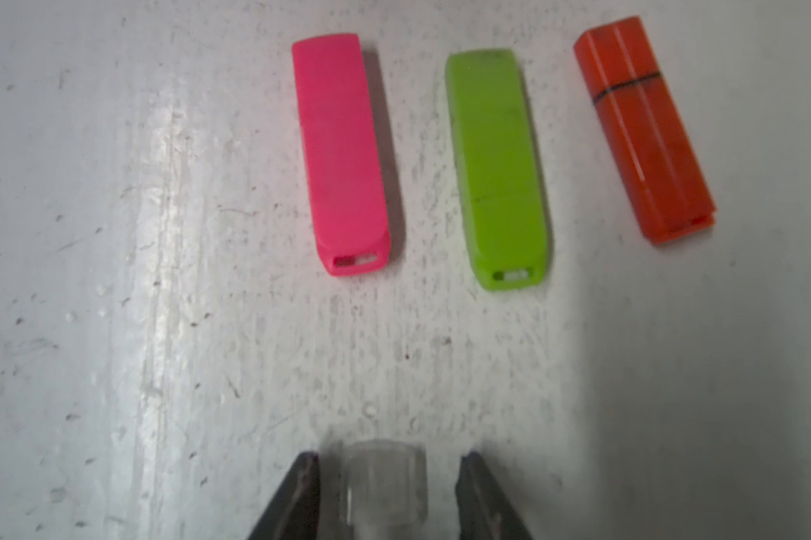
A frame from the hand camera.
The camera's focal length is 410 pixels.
lateral move to align with the pink usb cover at (343, 168) = left 0.012 meters
fingertip plane to the pink usb cover at (343, 168) = 0.033 meters
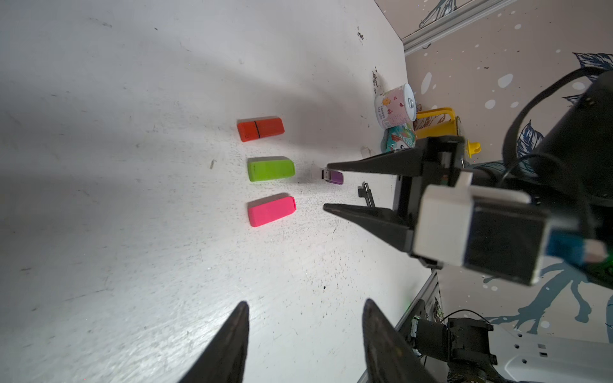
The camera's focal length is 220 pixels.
lateral move to align with the green cover at (265, 170) = left 0.040 meters
fingertip plane to the green cover at (265, 170) = 0.136 meters
